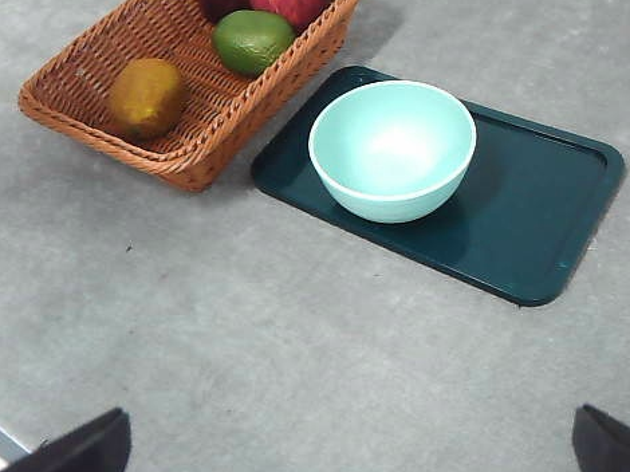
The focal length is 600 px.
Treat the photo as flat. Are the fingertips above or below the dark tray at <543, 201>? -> Below
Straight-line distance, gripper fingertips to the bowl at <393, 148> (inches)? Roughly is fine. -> 15 inches
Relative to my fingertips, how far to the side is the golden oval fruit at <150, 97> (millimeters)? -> 162 millimeters left
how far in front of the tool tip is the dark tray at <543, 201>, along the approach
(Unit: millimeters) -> 343 millimeters
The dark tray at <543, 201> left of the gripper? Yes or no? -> No
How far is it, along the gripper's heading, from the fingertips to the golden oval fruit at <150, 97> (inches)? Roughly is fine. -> 16 inches
